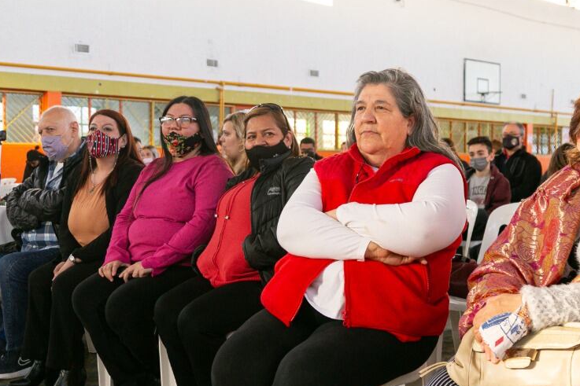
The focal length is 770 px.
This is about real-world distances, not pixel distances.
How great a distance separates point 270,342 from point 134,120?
9718 millimetres

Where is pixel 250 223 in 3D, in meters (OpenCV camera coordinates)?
(-0.13, 0.10, 2.59)

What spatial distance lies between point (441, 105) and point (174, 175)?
40.6ft

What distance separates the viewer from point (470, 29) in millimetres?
15204

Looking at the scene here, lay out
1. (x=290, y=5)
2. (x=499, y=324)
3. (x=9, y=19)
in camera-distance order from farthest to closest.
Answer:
(x=290, y=5)
(x=9, y=19)
(x=499, y=324)

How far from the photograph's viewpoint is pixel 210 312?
2381 mm

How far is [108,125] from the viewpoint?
324 cm

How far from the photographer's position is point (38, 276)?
3217 mm

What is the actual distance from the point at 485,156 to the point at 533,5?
455 inches

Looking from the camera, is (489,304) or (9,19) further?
(9,19)

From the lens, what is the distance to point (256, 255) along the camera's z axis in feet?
7.86

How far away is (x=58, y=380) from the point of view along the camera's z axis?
3082 millimetres

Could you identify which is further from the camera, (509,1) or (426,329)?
(509,1)

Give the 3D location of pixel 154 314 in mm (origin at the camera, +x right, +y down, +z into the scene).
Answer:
(-461, 416, 2613)

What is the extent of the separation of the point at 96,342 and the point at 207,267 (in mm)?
560

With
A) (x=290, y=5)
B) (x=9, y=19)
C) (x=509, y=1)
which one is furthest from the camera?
(x=509, y=1)

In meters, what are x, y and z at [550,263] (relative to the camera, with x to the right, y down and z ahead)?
(0.58, 0.16, 1.71)

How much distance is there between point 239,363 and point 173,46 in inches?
389

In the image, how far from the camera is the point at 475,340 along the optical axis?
1.55m

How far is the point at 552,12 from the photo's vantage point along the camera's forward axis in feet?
55.4

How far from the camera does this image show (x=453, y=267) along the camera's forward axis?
8.97ft

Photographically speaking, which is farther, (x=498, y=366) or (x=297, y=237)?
(x=297, y=237)

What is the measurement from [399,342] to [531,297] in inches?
16.5
